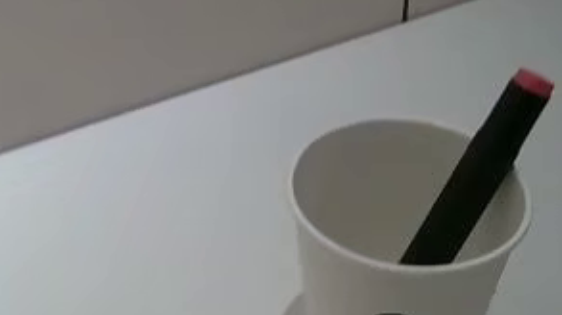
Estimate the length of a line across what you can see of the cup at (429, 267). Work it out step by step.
Real size ≈ 7.6 cm
Edge pixels: (301, 282), (507, 259)
Apparent size = √((507 - 301)² + (282 - 259)²) = 207 px
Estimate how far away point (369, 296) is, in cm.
26.4
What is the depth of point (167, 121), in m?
0.52
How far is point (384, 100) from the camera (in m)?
0.52
